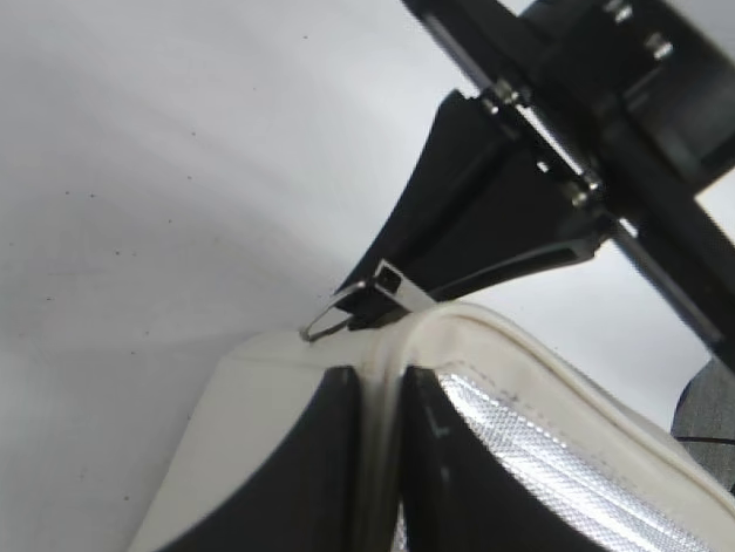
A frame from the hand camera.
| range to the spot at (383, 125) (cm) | 28.3 |
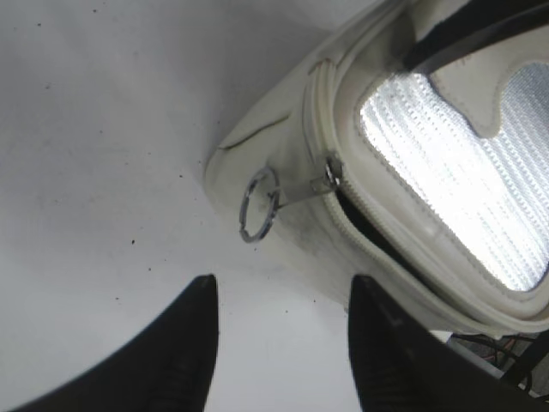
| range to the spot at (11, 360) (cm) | 21.3 |
